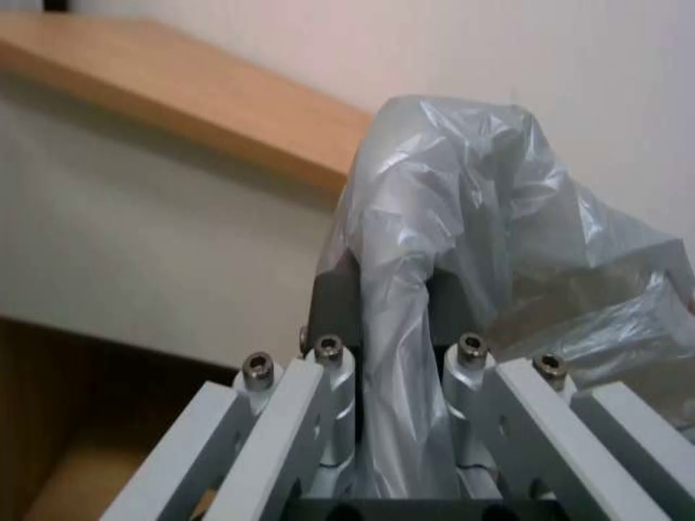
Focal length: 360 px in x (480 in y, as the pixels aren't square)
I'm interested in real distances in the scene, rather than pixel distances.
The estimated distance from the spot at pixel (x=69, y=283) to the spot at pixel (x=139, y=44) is 17.5 cm.
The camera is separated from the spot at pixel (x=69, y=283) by 25.2 cm.
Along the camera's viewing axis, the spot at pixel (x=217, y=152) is 23.1 cm out.
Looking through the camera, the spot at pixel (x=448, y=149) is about 12.3 cm away.
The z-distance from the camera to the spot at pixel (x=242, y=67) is 44.3 cm.
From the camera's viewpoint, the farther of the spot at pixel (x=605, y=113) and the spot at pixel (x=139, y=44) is the spot at pixel (x=605, y=113).
